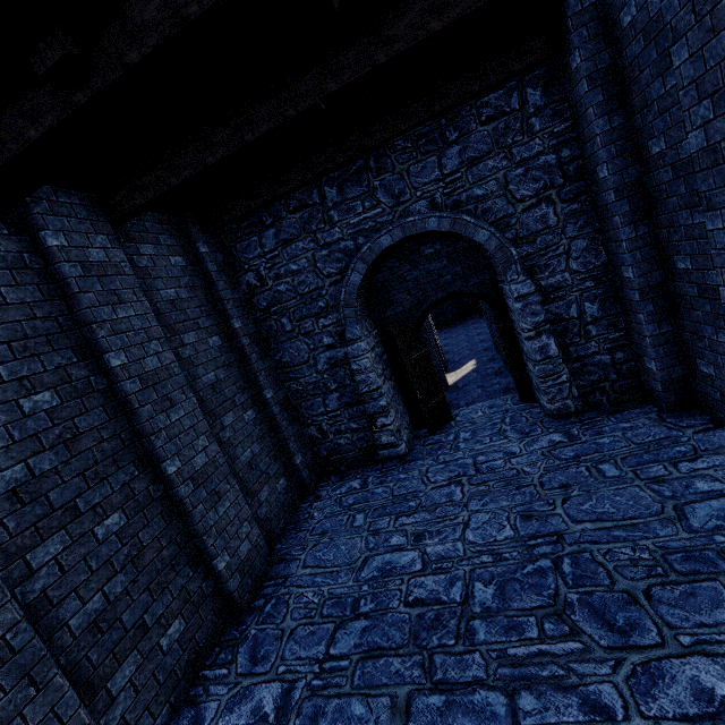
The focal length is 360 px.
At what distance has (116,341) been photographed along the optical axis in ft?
14.7

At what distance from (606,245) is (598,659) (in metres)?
5.52

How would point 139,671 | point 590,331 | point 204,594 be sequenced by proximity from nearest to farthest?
point 139,671, point 204,594, point 590,331

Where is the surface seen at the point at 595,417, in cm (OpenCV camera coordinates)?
(411, 97, 639)

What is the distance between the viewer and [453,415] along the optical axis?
877 centimetres

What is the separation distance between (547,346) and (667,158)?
2925 mm

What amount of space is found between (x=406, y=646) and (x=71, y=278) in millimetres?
5479

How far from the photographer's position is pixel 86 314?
4262mm

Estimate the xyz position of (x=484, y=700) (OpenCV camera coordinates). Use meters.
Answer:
(1.02, 2.82, 3.02)

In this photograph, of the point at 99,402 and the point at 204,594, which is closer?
the point at 99,402

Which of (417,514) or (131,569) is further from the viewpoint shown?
(417,514)

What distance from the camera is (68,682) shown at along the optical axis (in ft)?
10.2

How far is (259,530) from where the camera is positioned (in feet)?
20.0

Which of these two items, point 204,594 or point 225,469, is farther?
point 225,469

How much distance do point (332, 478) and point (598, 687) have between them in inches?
226

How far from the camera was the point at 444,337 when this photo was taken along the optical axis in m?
18.4

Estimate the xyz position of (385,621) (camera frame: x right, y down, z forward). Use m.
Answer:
(0.26, 2.92, 4.09)

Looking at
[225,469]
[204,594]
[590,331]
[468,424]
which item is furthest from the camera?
[468,424]

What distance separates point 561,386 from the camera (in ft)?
20.9

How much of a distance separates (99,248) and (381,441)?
558cm

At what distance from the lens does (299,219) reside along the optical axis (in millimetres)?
6828

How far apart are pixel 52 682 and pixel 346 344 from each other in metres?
5.68

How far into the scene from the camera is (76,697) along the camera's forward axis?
3.11m
